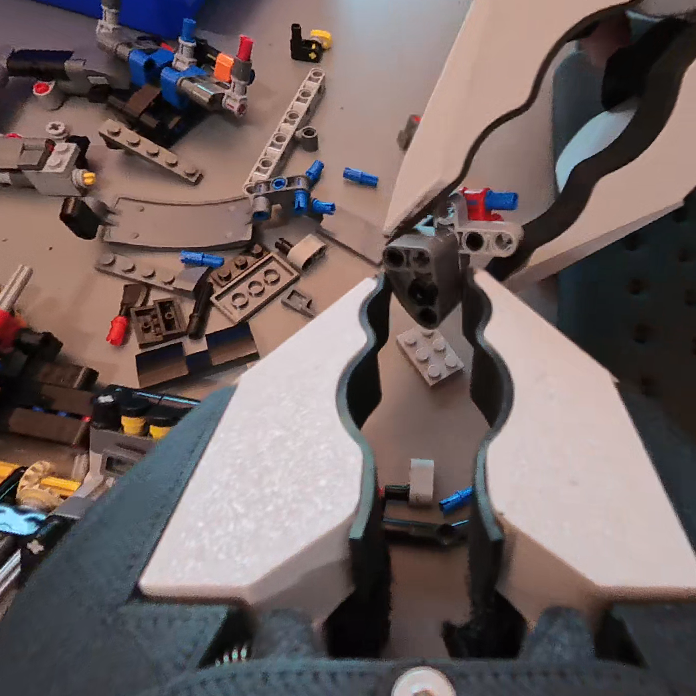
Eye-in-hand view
Depth estimate for point (39,340), please. (in centimetres) Format: JSON
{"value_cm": 18.9}
Say the depth of point (501,30). (in centimetres) Format: JSON
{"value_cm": 11.5}
distance from point (127,354) to point (538,165), in centimetres? Format: JSON
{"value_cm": 20.0}
